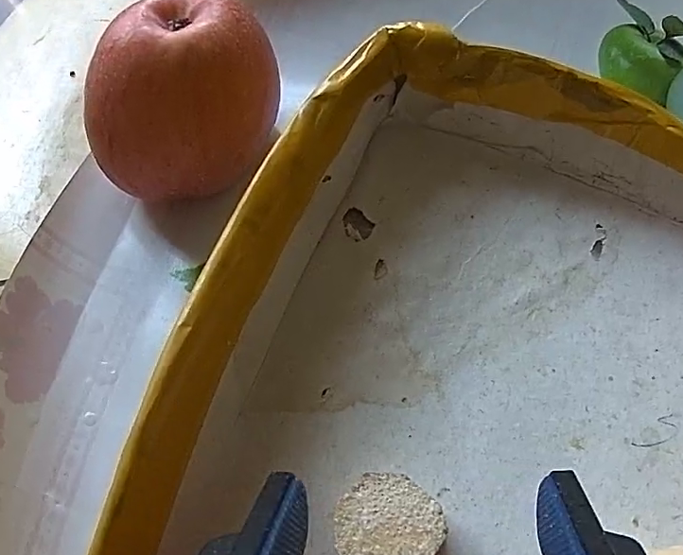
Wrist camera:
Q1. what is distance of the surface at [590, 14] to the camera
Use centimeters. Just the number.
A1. 23.0

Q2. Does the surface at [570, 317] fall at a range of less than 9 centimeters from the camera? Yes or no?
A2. no

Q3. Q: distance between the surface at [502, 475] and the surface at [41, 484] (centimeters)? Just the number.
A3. 14.4

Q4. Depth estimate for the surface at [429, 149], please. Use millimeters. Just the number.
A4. 208

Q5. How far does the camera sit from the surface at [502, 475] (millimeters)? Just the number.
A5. 161

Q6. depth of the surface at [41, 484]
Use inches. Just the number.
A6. 6.3

